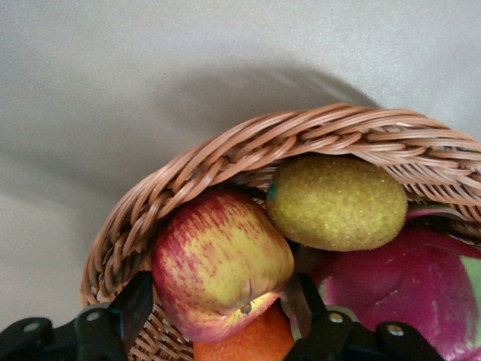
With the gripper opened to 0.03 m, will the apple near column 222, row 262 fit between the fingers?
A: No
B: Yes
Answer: A
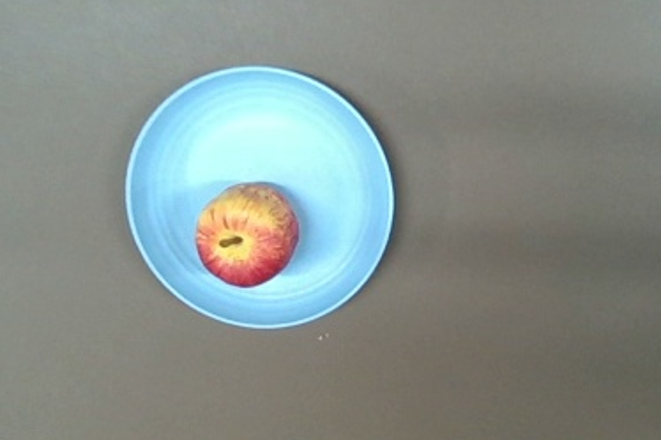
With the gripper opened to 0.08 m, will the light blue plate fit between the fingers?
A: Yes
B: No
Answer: B
